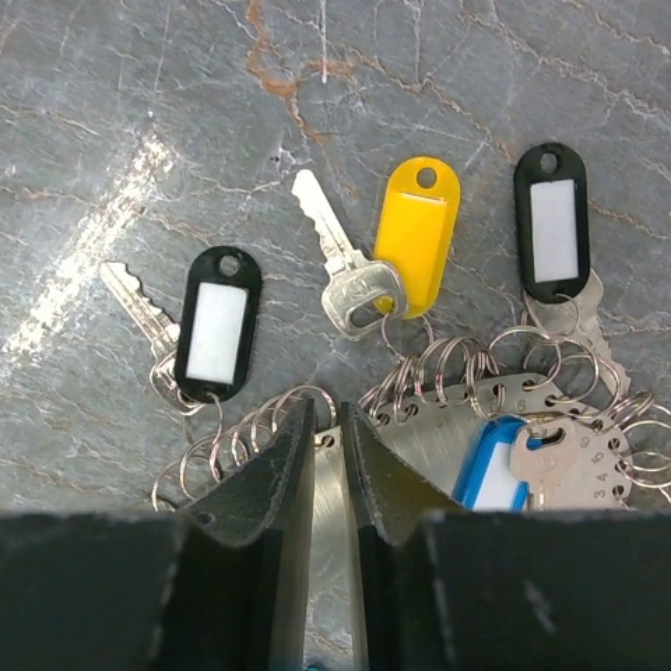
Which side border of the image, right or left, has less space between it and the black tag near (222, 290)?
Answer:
left
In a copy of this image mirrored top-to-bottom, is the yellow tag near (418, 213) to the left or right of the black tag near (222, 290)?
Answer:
right
